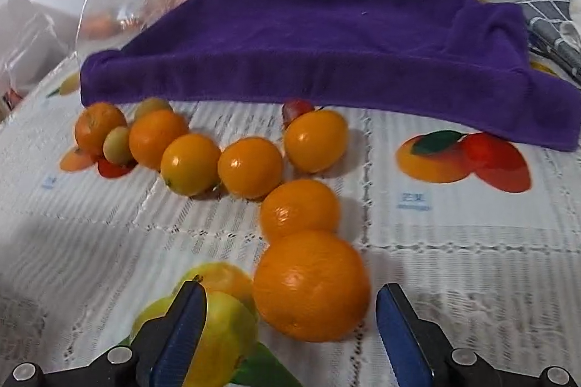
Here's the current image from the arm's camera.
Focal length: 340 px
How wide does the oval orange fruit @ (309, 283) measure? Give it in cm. Approx. 4.1 centimetres.
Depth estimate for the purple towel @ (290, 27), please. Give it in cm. Approx. 32.0 centimetres.
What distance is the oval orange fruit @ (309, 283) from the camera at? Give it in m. Approx. 0.110 metres.
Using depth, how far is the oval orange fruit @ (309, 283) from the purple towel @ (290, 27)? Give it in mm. Approx. 293 millimetres.
